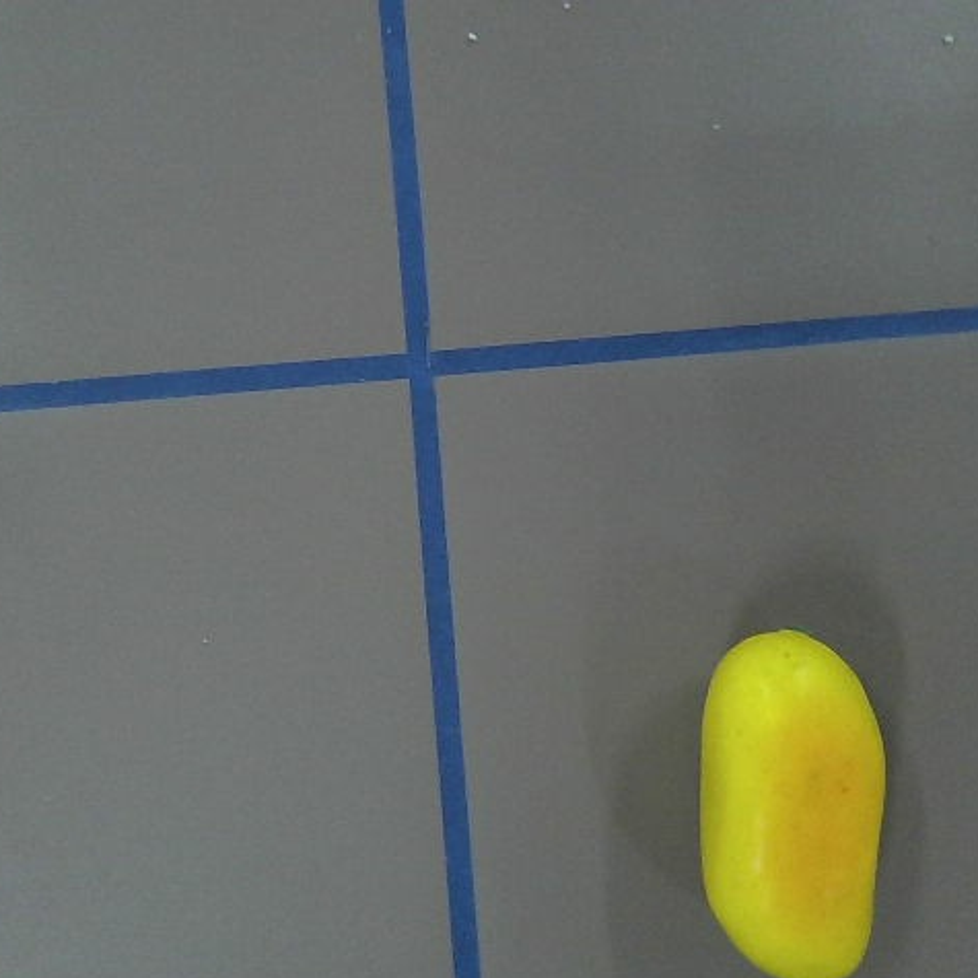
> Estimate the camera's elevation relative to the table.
~28.8 centimeters
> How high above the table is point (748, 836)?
~3.0 centimeters
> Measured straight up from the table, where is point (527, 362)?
~0.0 centimeters
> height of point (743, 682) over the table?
~2.3 centimeters
